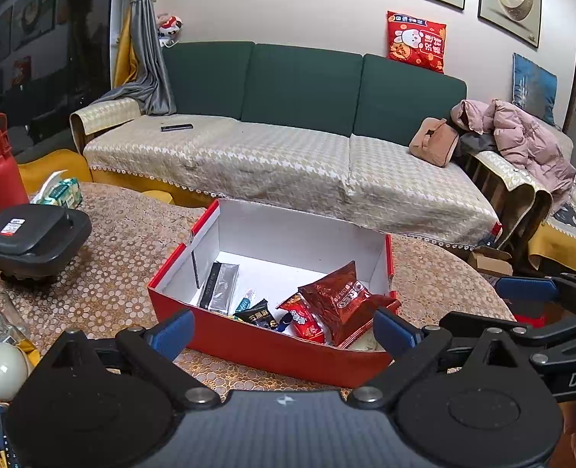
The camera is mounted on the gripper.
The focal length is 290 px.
dark red foil bag pixel:
<340, 297>
sofa pixel:
<287, 167>
depth to pixel <91, 297> (meters):
0.383
the tissue pack at pixel <60, 190> distance from viewpoint (meters):
0.506
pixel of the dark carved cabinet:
not in view
silver-black bar pixel:
<220, 287>
